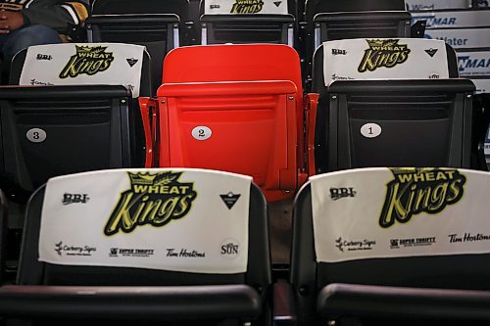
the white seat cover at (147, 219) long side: 43 cm.
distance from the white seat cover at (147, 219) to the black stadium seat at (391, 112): 100 cm.
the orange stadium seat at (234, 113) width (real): 47 cm.
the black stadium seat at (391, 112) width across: 47 cm.
